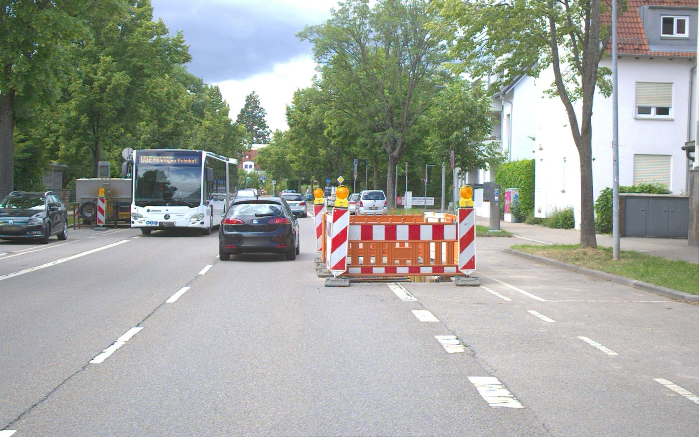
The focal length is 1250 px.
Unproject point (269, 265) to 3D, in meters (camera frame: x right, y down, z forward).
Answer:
(-1.65, 1.09, 26.62)

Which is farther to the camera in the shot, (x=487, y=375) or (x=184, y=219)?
(x=184, y=219)

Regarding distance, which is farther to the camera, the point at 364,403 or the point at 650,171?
the point at 650,171

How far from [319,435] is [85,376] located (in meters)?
3.24

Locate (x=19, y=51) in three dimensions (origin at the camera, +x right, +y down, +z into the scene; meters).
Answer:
(-11.25, -5.53, 42.78)

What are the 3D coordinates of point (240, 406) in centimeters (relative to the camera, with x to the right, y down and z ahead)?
(-76, 138, 896)

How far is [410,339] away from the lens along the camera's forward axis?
520 inches

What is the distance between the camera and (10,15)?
45862 mm

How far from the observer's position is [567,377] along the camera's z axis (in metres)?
10.6

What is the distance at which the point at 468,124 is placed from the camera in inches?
1973

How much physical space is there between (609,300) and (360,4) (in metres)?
62.3

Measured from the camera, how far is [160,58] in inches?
2381

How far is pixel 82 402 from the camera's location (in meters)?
9.12

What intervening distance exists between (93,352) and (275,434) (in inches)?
174

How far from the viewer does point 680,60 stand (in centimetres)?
4660

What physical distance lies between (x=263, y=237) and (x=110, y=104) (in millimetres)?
33455

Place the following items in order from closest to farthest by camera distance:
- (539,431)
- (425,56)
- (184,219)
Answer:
(539,431) → (184,219) → (425,56)

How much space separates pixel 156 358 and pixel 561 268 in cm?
1542

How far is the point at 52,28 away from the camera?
1663 inches

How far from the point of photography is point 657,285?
20.0m

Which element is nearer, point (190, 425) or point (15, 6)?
point (190, 425)

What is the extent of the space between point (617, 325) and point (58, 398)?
297 inches

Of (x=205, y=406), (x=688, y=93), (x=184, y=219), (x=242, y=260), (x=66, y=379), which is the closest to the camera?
(x=205, y=406)
